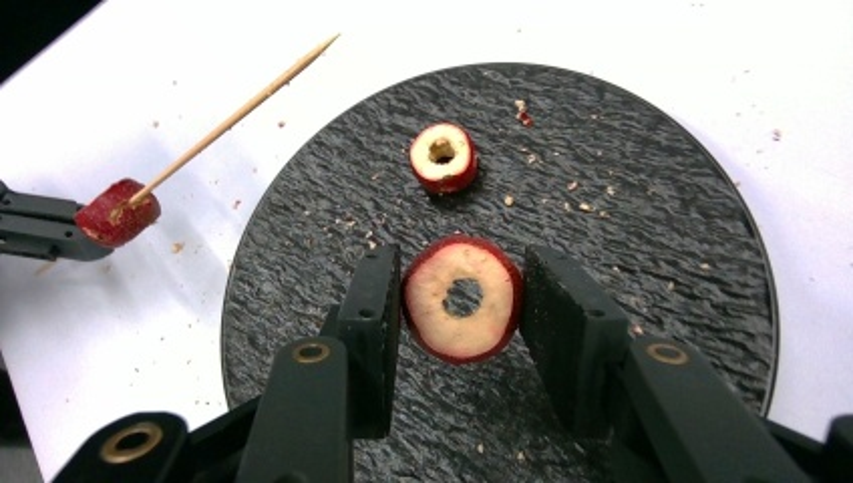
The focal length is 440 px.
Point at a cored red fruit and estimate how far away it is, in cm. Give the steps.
Location: (463, 337)
Edges: (462, 236), (462, 363)
Size in the image = 363 - 236 = 127 px
Physical size ≈ 2.9 cm
Depth = focal length × physical size / size in the image = 440 × 2.9 / 127 = 10.0 cm
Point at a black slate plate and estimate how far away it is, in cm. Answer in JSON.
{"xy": [664, 240], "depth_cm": 16.0}
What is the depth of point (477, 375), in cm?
16.8
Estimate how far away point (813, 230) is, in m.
0.162
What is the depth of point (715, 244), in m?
0.152
